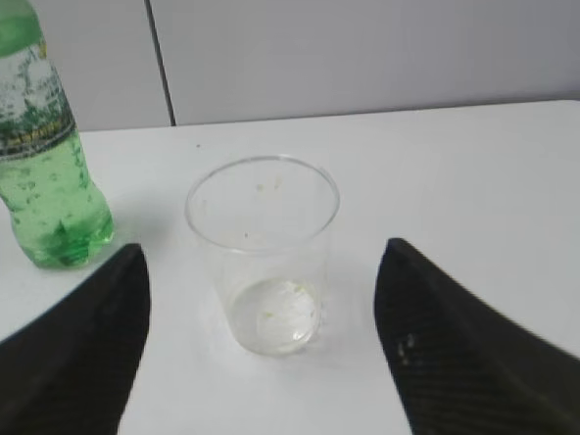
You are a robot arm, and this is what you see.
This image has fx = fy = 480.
[request] Picture a shutter sliding down over the image from the top. Which gets covered first: the cup or the bottle at (13, 116)?
[reply] The bottle.
[request] To keep the bottle at (13, 116) in the shot while discarding one half, left or right, which half goes?
[reply] Right.
[request] When the wrist drifts right in the image from above the bottle at (13, 116), is it going toward or away from the cup?
[reply] Toward.
[request] If you pan a magnifier upward starting at the photo's bottom edge, which of the cup or the bottle at (13, 116) does it pass over first?
[reply] The cup.
